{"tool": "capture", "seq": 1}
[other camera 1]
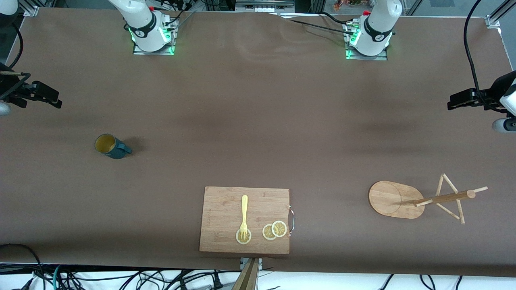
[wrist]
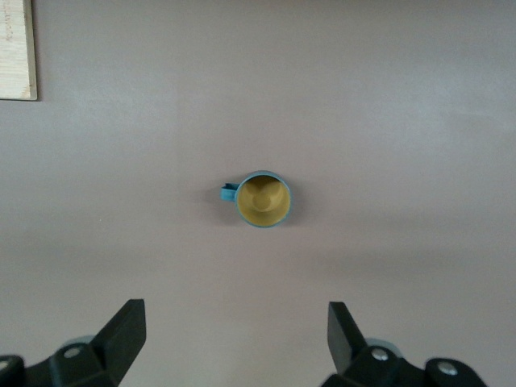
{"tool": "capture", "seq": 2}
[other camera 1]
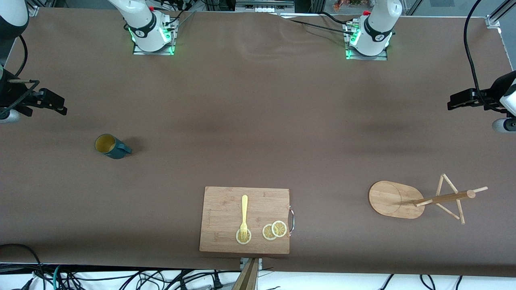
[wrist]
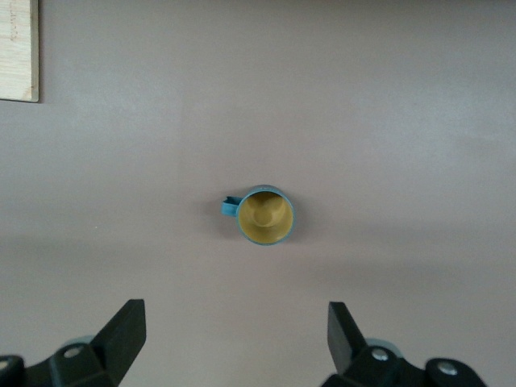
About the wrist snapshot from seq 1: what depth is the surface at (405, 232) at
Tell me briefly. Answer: Somewhere near 55.6 cm.
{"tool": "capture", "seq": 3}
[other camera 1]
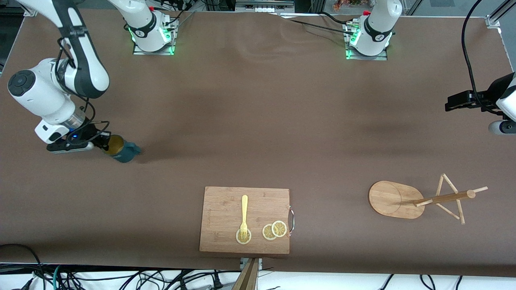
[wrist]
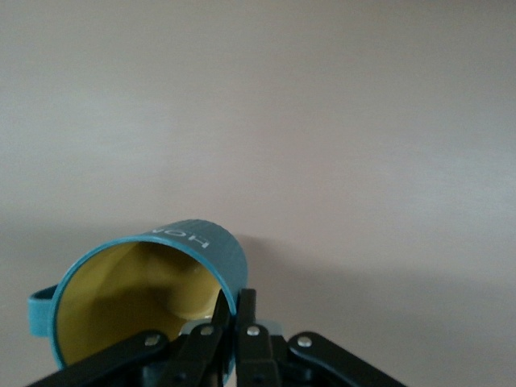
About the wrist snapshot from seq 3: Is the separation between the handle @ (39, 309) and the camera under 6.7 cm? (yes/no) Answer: no
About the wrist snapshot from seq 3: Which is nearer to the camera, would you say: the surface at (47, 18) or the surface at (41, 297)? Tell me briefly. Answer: Going with the surface at (41, 297).
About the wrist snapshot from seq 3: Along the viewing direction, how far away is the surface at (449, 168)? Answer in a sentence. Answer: I'd estimate 28.6 cm.
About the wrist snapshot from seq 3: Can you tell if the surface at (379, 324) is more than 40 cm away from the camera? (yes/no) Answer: no
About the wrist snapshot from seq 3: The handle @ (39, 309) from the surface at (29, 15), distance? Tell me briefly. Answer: Roughly 31.5 cm in a straight line.
